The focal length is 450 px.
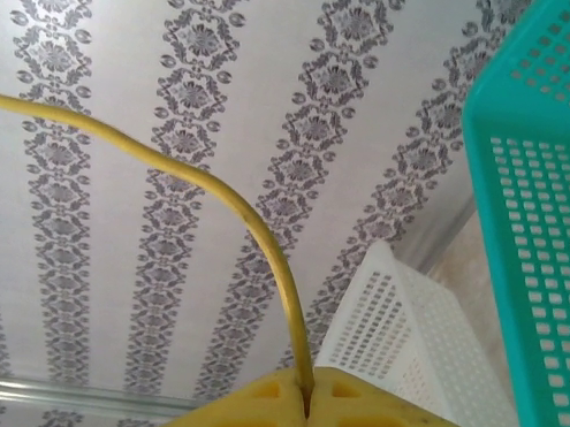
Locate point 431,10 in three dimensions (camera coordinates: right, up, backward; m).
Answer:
(0.134, 0.186, -0.410)

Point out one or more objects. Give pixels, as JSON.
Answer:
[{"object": "yellow cable", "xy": [232, 199]}]

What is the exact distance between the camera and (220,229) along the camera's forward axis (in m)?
0.604

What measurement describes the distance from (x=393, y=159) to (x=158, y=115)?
265 millimetres

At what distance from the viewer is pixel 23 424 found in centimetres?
84.2

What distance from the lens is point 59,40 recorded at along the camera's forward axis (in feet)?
1.440

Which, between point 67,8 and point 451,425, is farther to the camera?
point 67,8

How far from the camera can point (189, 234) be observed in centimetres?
61.0

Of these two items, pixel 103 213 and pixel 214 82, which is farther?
pixel 103 213

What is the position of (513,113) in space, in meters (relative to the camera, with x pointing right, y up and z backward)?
(0.185, 0.081, -0.358)

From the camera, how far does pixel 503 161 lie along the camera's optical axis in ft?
1.128

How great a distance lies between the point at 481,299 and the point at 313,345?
39.0cm

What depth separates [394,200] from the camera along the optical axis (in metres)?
0.562

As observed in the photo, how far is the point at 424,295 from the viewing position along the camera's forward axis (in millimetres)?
442

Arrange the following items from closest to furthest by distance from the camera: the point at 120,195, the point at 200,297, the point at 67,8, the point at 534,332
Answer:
the point at 534,332
the point at 67,8
the point at 120,195
the point at 200,297

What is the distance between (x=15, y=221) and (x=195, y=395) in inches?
19.94

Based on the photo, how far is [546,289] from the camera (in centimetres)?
28.3

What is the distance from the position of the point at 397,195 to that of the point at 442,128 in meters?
0.102
